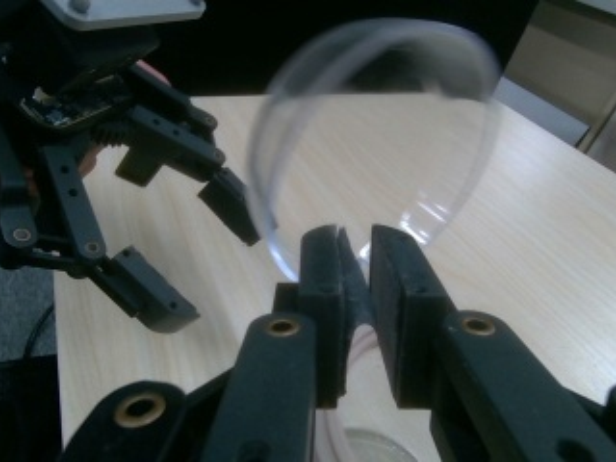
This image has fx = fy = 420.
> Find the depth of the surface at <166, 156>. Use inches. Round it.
about 8 inches
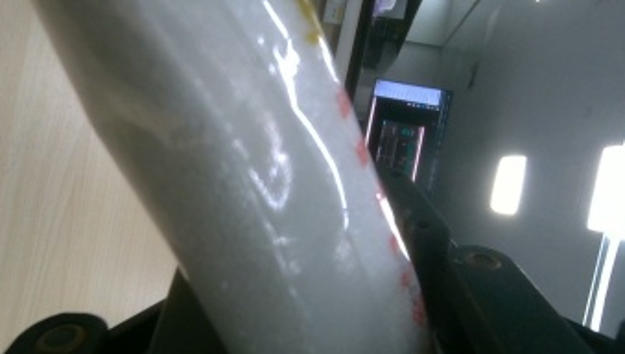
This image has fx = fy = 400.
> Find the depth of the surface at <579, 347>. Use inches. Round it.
about 2 inches
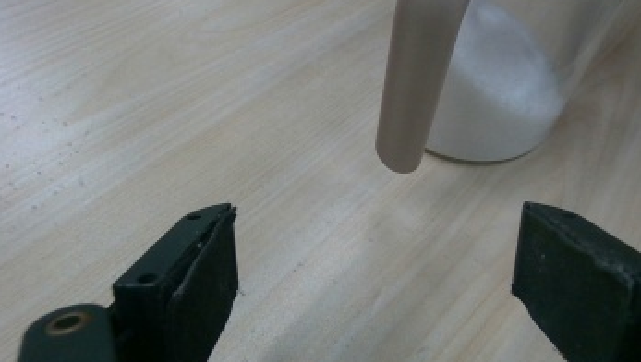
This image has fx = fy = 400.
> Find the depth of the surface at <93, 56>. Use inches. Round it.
about 9 inches
